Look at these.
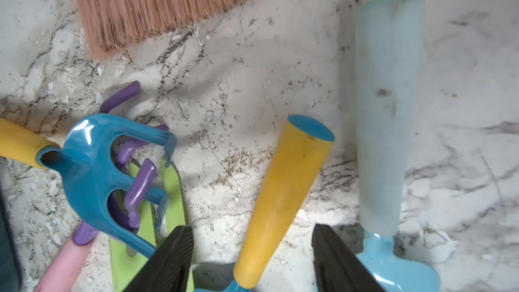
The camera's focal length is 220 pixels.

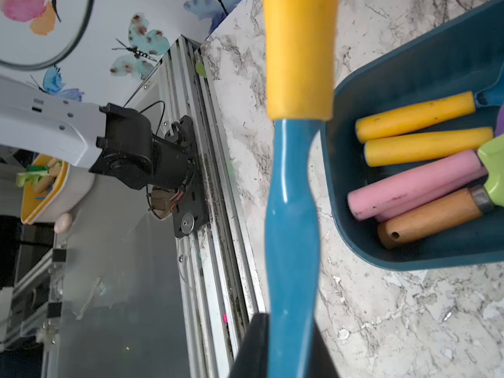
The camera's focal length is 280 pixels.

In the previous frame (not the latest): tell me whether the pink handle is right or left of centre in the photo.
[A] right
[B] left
B
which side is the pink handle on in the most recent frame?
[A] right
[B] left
A
